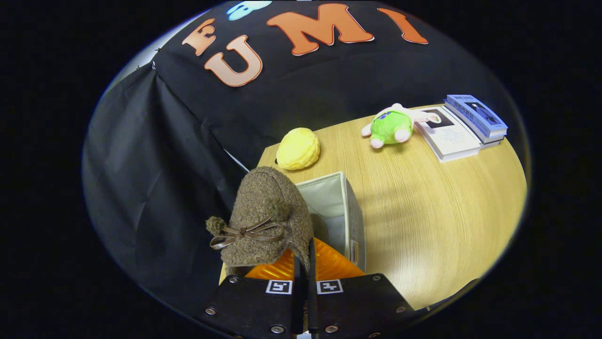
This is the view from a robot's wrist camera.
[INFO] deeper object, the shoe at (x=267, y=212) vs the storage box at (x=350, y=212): the storage box
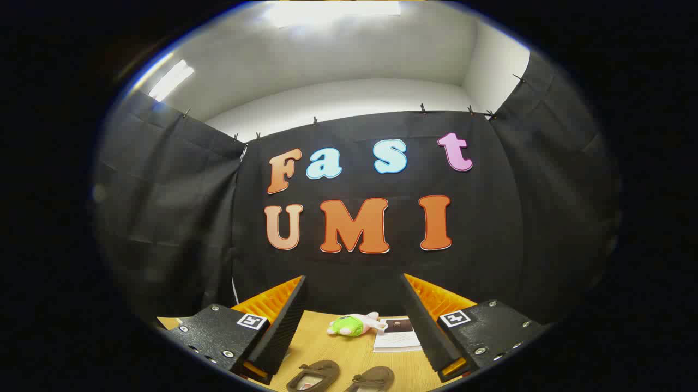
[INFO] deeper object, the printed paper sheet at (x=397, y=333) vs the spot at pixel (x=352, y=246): the spot at pixel (x=352, y=246)
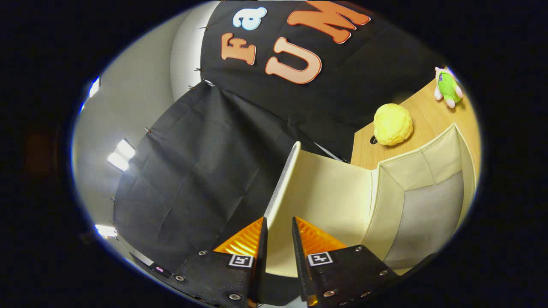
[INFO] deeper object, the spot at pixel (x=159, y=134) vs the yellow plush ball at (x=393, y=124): the spot at pixel (x=159, y=134)
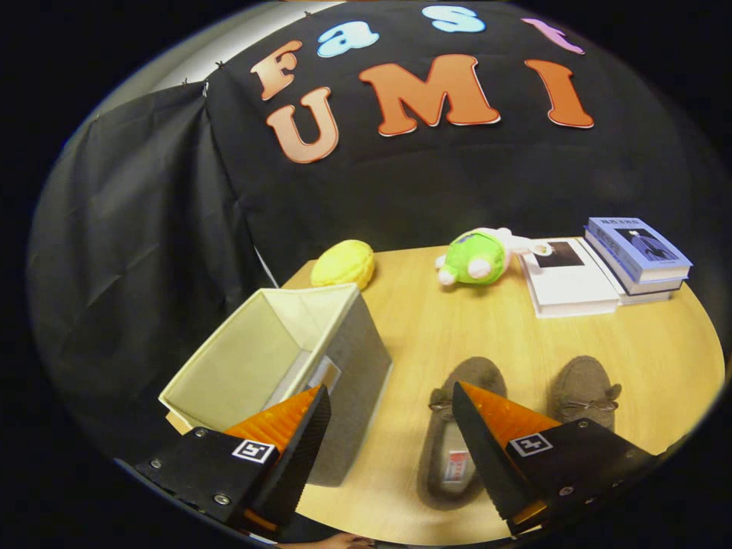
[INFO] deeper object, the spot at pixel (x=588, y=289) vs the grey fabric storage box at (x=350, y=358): the spot at pixel (x=588, y=289)
